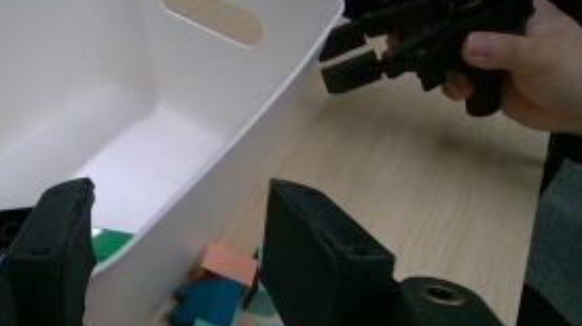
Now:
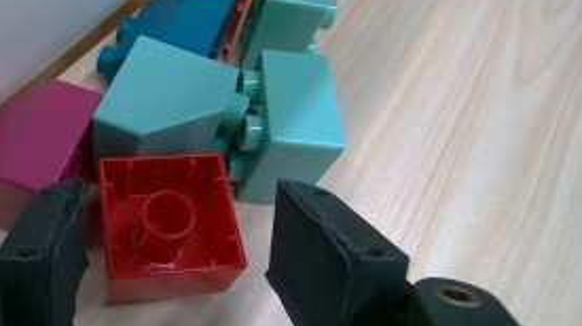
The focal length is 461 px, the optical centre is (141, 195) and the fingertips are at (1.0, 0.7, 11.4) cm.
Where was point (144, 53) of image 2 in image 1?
out of view
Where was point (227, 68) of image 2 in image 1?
out of view
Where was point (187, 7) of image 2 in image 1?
[218, 297]
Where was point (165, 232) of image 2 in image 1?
out of view
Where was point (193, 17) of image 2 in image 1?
[221, 303]
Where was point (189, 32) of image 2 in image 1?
[221, 315]
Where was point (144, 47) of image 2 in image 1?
out of view
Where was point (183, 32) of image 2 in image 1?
[218, 315]
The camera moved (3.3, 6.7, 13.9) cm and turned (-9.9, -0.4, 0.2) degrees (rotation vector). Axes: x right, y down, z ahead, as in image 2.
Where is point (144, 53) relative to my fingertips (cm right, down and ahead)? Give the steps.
Same point in image 1: out of view, so can't triangulate
Depth ≈ 12.2 cm
Right of the camera = (x - centre x) * depth / focal length = (144 - 141) * 12.2 / 461 = 0.1 cm
Down from the camera = (y - centre y) * depth / focal length = (53 - 195) * 12.2 / 461 = -3.8 cm
From the fingertips = (right, down, depth) - fingertips = (0.1, -3.8, 12.2) - (1.0, 0.7, 11.4) = (-0.9, -4.5, 0.8) cm
Between the fingers? no
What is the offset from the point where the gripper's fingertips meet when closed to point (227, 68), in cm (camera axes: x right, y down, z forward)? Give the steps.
Same point in image 1: out of view, so can't triangulate
Depth ≈ 12.2 cm
Right of the camera = (x - centre x) * depth / focal length = (227 - 141) * 12.2 / 461 = 2.3 cm
Down from the camera = (y - centre y) * depth / focal length = (68 - 195) * 12.2 / 461 = -3.4 cm
From the fingertips = (right, down, depth) - fingertips = (2.3, -3.4, 12.2) - (1.0, 0.7, 11.4) = (1.3, -4.1, 0.8) cm
Between the fingers? no
